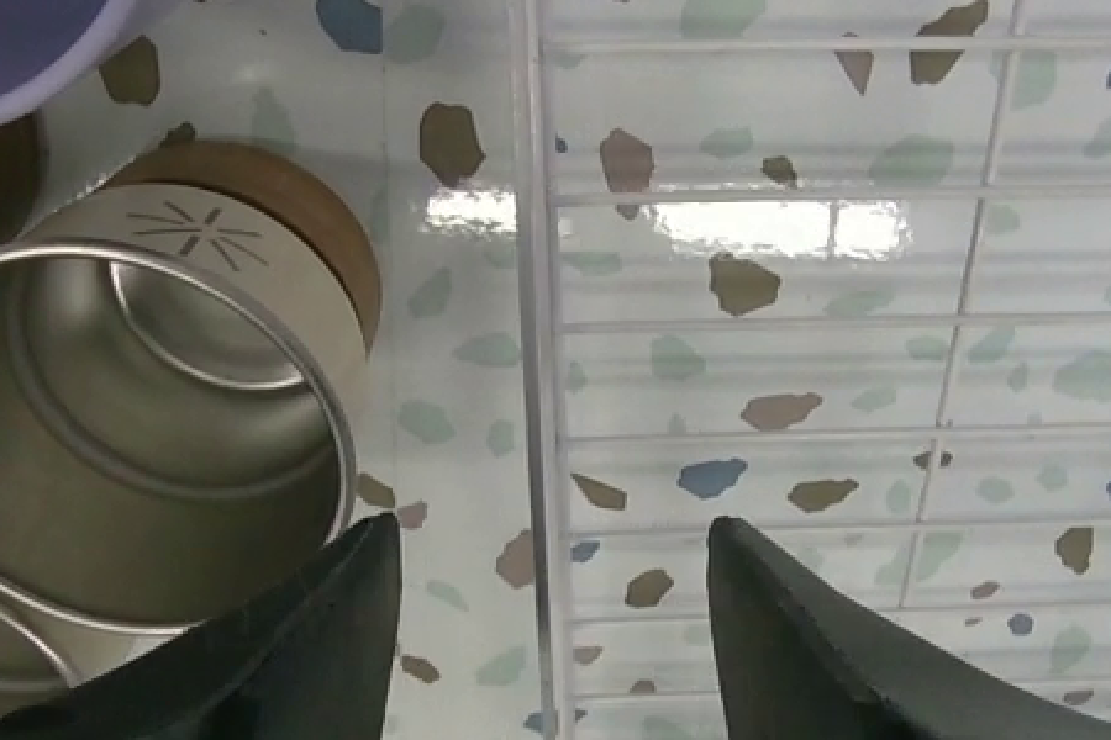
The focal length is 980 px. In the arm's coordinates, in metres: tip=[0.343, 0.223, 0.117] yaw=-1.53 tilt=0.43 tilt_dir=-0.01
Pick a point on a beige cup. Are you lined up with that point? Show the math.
Beige cup: at (114, 398)
Where the gripper would land: (545, 318)
Offset right in the picture ~ -0.094 m
Offset up in the picture ~ -0.005 m
Picture right, in the arm's axes = (cos(yaw), sin(yaw)) = (cos(-1.53), sin(-1.53)) = (0.041, -0.999)
Picture up, in the arm's axes = (-sin(yaw), cos(yaw)) = (0.999, 0.041)
Move = offset right * picture right + offset up * picture up = -0.094 * (0.041, -0.999) + (-0.005) * (0.999, 0.041) = (-0.009, 0.094) m
Target = tip + move = (0.343, 0.223) + (-0.009, 0.094) = (0.334, 0.317) m
Length of the move = sqrt((-0.009)**2 + 0.094**2) = 0.094 m
Lined up (within 0.02 m)? 0.094 >= 0.02, so no
